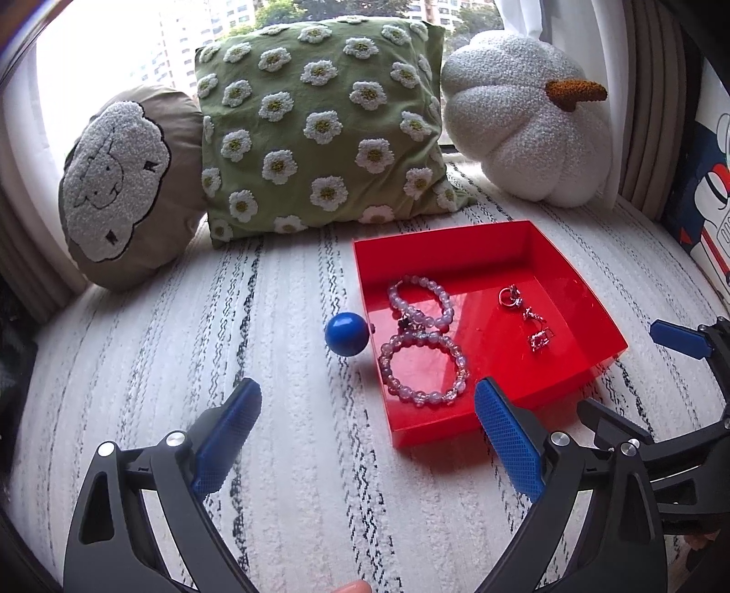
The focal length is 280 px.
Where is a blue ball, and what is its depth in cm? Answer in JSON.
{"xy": [346, 332], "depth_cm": 20.4}
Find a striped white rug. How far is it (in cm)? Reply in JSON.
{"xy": [318, 507], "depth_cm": 15.7}
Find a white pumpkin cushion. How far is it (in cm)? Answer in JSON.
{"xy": [518, 114], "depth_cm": 29.2}
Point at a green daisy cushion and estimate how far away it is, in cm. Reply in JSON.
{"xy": [323, 118], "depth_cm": 28.7}
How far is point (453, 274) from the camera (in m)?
0.29
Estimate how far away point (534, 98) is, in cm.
27.3
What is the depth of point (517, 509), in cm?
13.6
